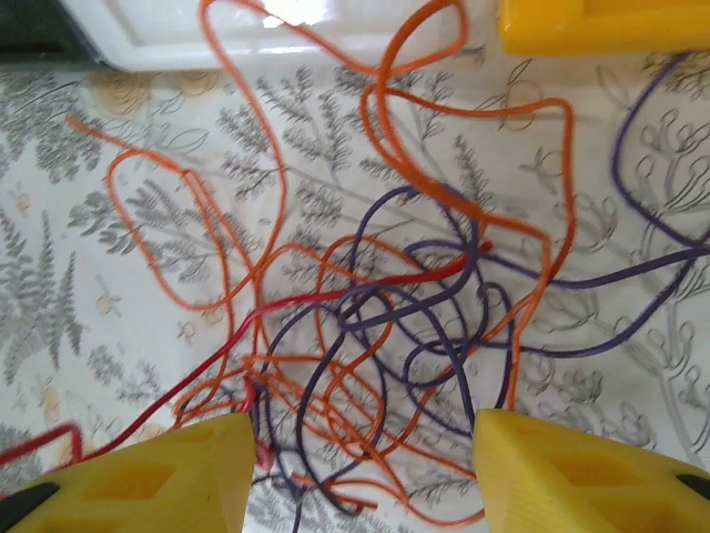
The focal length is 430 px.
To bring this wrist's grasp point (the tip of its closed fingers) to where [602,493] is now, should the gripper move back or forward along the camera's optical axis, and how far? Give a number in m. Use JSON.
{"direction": "back", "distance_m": 0.034}

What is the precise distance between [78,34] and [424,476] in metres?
0.178

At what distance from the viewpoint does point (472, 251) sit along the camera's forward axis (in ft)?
0.419

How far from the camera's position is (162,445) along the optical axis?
75 mm

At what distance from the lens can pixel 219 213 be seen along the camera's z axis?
165 mm

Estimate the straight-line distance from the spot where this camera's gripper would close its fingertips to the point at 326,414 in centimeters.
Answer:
6.2

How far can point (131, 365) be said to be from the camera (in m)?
0.191

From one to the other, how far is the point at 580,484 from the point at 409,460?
76 millimetres

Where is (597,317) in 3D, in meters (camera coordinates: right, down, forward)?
(0.064, 0.014, 0.116)

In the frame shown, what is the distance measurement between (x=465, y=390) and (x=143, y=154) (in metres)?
0.155

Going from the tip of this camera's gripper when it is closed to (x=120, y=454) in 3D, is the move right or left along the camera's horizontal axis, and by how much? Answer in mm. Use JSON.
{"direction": "left", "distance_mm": 41}

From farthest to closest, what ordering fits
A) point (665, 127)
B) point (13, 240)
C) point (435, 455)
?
point (13, 240) > point (435, 455) > point (665, 127)

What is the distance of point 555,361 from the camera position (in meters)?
0.121

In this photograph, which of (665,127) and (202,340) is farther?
(202,340)

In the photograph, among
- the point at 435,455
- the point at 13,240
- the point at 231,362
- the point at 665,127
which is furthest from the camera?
the point at 13,240

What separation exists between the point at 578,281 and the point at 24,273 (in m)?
0.251

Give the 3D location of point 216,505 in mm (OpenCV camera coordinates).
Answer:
(-24, 40, 72)

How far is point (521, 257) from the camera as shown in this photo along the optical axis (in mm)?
122

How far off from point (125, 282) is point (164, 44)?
10.6 cm

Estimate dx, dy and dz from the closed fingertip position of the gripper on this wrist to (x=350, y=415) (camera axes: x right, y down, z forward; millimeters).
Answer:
(-4, 16, 55)

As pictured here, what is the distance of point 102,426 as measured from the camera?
0.665ft

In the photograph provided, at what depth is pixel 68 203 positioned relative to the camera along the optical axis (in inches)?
7.88

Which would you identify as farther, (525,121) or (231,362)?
(231,362)

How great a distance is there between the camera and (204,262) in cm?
16.9

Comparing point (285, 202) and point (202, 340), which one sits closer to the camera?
point (285, 202)

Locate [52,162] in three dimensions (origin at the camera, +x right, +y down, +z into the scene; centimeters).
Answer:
(-14.4, -4.9, 20.2)

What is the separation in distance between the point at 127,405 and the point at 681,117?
228mm
